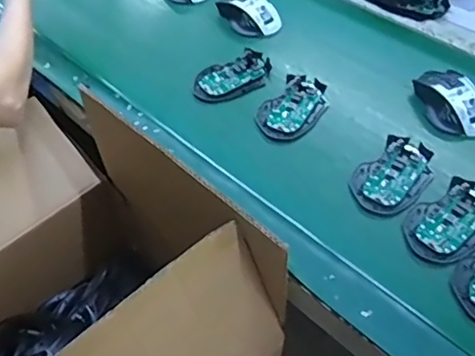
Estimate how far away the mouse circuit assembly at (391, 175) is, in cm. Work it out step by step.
Endpoints: (424, 144), (362, 208)
Actual span ≈ 10.3 cm
Apparent span = √((424 - 362)² + (208 - 144)²) = 89 px
Focal length ≈ 560 px
Depth = focal length · actual span / apparent span = 560 · 10.3 / 89 = 64.8 cm
